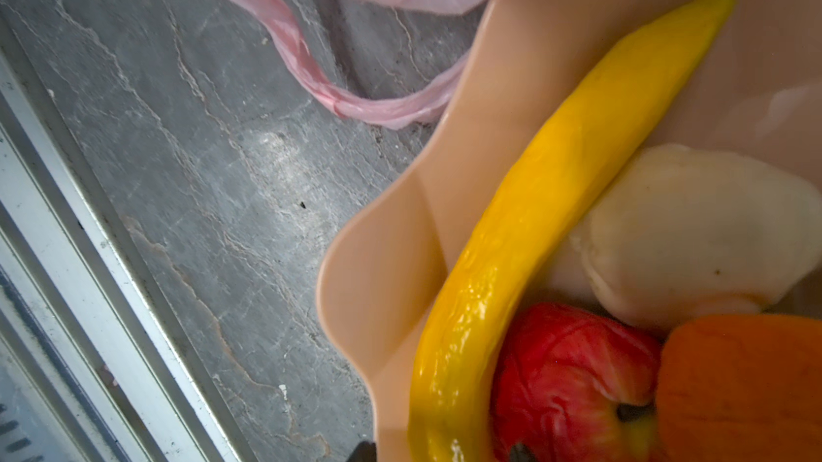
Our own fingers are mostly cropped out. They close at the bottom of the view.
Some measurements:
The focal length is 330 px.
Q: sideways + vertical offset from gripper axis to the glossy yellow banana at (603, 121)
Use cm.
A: Right: 5cm; up: 8cm.
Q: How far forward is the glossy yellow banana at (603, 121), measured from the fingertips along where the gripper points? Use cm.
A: Approx. 4cm.
